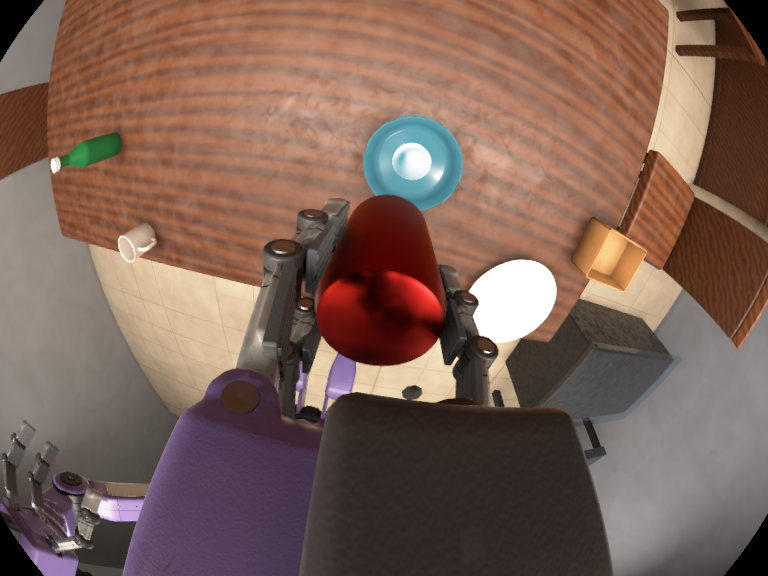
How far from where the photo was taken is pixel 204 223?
1.768 feet

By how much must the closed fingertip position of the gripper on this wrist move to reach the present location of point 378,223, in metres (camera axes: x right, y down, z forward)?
(-0.005, -0.032, -0.011)

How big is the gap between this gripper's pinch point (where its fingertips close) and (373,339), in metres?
0.039

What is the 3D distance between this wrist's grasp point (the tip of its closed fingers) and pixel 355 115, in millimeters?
410

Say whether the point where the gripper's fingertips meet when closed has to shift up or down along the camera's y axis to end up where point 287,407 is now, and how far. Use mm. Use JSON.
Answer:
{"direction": "down", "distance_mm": 51}

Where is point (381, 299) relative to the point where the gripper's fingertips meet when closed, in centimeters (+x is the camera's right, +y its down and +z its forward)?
(-0.3, 0.8, -4.0)

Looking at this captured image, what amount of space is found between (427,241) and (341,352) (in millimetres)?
78

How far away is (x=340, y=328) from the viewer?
12.5cm

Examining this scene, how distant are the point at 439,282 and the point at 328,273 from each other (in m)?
0.051

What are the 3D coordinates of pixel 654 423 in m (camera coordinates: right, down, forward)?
(2.629, 1.317, 1.398)

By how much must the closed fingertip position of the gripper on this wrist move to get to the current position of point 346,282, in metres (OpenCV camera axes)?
(-0.017, 0.001, -0.044)

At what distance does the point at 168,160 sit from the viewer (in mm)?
444

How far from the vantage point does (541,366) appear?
1452 mm

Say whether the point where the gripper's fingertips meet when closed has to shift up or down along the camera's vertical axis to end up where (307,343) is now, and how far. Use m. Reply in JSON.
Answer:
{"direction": "down", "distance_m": 0.030}

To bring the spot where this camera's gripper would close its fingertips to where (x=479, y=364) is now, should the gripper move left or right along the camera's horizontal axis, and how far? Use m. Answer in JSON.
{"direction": "right", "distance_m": 0.037}

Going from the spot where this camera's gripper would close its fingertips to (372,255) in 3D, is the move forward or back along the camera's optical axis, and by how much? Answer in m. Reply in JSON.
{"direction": "back", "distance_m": 0.041}

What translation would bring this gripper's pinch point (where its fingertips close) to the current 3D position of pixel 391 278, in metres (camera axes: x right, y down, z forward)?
(0.001, -0.001, -0.046)

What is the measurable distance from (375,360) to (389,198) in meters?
0.115

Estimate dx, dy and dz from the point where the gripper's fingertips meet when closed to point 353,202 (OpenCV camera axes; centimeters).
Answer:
(-6.2, -16.7, 35.9)

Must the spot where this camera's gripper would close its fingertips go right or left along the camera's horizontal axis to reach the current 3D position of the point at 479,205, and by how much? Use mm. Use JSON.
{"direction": "right", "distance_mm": 192}
